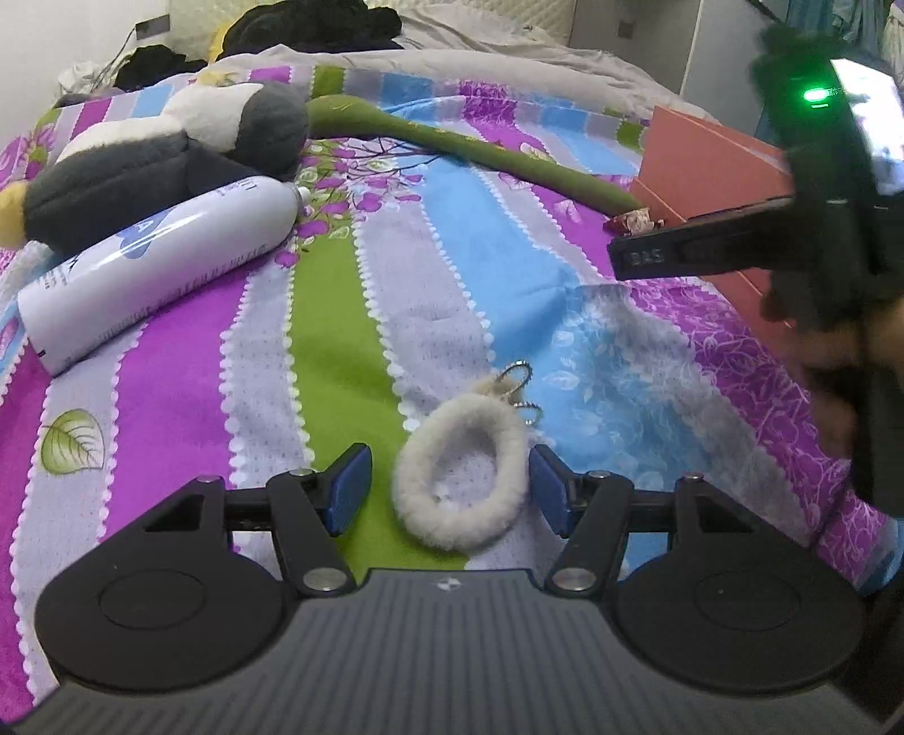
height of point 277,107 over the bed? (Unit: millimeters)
79 mm
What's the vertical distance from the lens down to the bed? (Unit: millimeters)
151 mm
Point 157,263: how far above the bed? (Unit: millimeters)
29 mm
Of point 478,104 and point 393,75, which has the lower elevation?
point 478,104
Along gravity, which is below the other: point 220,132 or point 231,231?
point 231,231
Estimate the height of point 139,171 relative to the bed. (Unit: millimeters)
69 mm
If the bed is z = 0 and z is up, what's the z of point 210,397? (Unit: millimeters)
0 mm
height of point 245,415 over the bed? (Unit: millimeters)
0 mm
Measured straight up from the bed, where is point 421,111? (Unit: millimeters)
27 mm
